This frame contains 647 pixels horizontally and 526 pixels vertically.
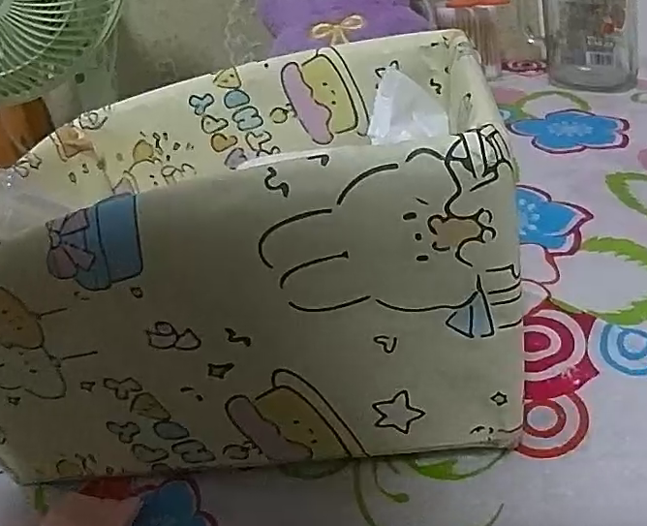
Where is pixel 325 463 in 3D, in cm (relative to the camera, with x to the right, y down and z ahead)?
(0.0, 6.2, 17.8)

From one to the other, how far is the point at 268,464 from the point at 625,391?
117 mm

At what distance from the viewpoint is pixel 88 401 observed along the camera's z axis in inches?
6.61

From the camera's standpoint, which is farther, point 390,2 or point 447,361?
point 390,2

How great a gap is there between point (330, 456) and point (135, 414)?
2.39 inches

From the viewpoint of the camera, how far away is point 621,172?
308 millimetres

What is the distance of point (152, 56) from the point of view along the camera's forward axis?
0.631 m

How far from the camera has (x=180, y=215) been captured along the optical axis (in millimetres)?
130

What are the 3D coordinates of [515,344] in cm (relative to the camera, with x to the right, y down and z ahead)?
(4.7, 1.9, 14.1)

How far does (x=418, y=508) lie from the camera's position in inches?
6.10

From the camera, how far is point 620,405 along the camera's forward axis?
16.7 centimetres

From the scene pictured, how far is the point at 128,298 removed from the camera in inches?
5.67

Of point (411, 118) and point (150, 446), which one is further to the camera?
point (411, 118)

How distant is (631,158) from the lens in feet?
1.062

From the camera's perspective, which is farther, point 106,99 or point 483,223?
point 106,99

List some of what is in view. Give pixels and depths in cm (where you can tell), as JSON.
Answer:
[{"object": "glass jar", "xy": [590, 15]}, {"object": "box", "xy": [275, 305], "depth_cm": 14.1}]

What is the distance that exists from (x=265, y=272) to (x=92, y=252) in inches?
1.68

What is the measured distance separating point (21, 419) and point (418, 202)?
0.144 meters
